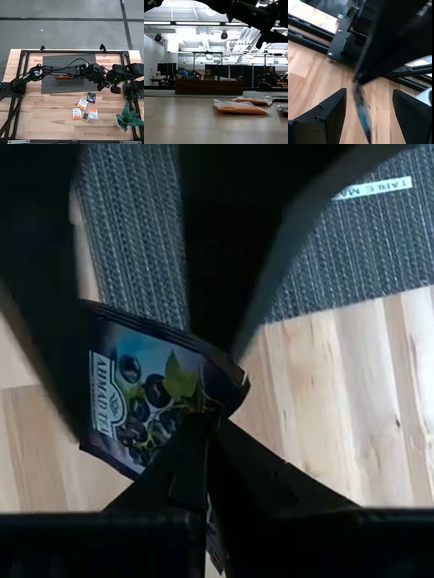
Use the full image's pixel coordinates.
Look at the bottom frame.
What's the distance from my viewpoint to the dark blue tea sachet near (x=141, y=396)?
From the viewpoint of this photo, the dark blue tea sachet near (x=141, y=396) is 11.5 cm away.
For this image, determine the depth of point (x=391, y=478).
In camera coordinates, point (x=391, y=478) has a depth of 32.8 cm.
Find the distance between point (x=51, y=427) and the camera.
From the lens, point (x=51, y=427) is about 26.0 cm away.
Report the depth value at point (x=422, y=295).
Point (x=422, y=295) sits 33.7 cm from the camera.
